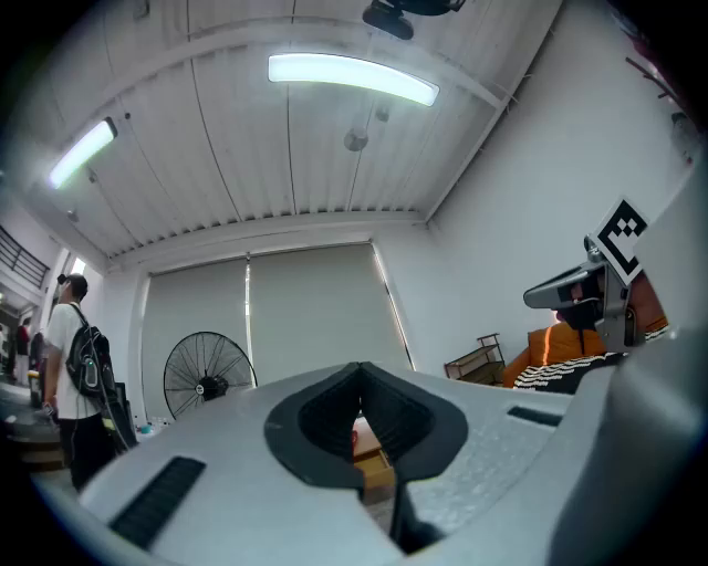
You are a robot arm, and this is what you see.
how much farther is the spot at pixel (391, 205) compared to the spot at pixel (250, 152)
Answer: ~4.0 feet
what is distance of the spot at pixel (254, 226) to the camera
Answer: ~6.3 feet
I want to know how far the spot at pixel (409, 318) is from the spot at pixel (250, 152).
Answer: ~8.1 feet
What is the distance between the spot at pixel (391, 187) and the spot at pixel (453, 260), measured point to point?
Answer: ~4.7 feet
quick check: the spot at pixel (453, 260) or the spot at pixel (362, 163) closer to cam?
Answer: the spot at pixel (362, 163)
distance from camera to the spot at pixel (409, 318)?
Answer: ~6.2 feet
